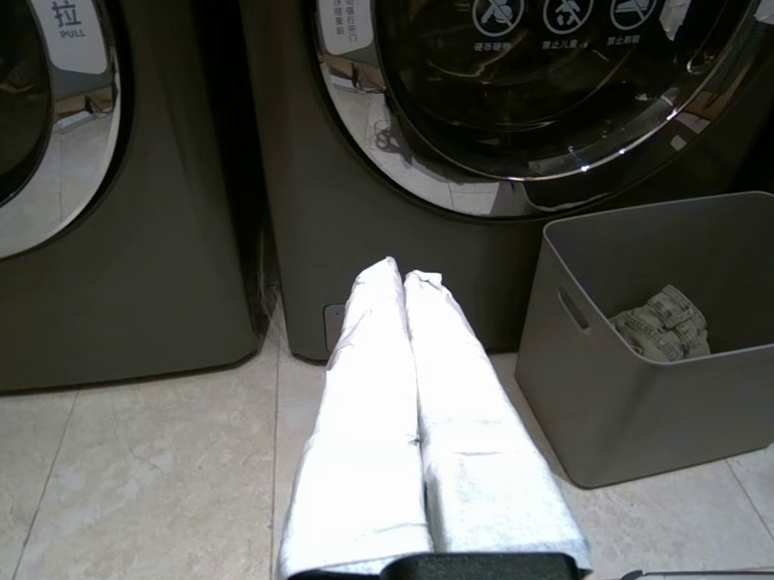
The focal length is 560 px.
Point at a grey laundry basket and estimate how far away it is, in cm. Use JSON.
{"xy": [642, 418], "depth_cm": 65.2}
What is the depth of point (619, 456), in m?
0.724
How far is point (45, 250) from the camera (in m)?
0.725
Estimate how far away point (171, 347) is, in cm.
88.9
